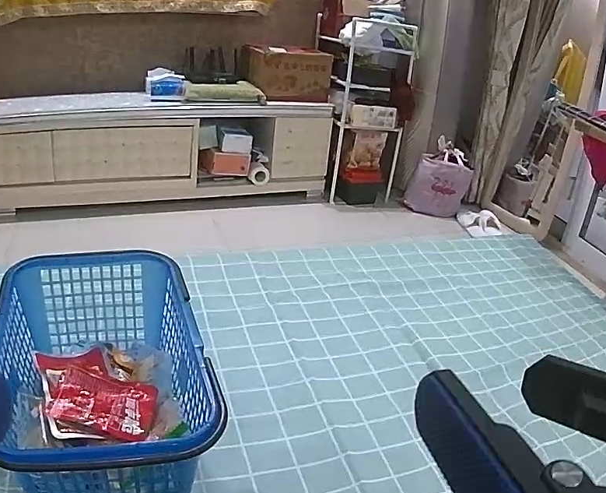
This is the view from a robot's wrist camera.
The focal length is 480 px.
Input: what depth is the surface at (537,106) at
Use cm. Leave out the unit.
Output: 238.0
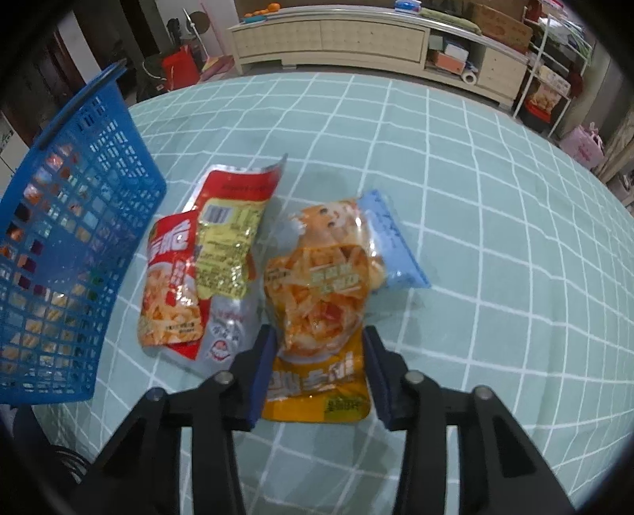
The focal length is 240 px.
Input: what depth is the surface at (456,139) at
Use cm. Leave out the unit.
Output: 16.5
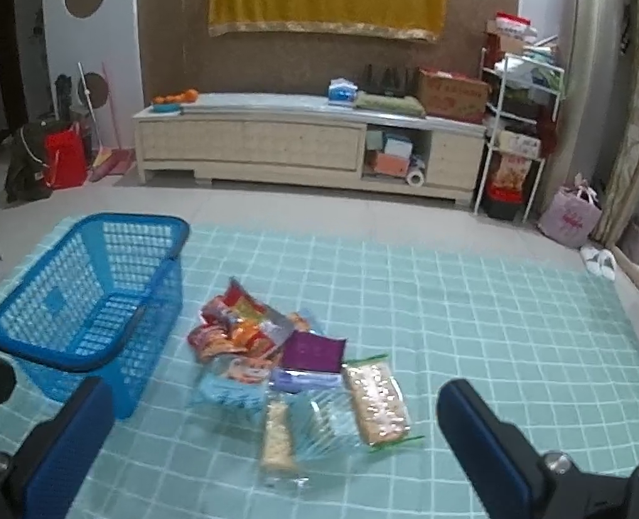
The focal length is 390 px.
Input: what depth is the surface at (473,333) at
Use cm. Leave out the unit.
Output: 49.6
